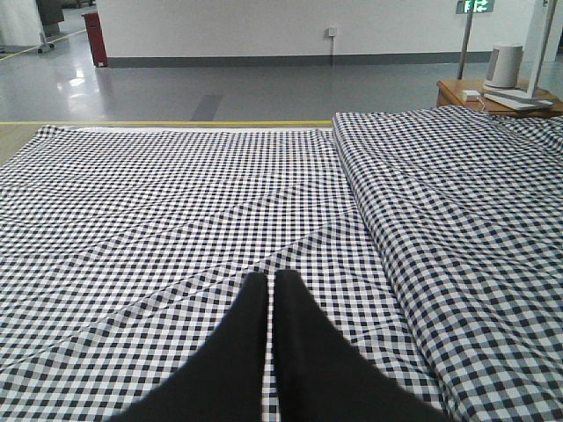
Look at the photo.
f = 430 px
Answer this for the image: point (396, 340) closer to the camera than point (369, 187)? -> Yes.
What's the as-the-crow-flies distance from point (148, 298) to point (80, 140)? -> 92.1cm.
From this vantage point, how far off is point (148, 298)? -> 76.1cm.
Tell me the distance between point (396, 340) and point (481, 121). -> 84.3cm.
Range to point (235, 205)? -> 106.2cm.
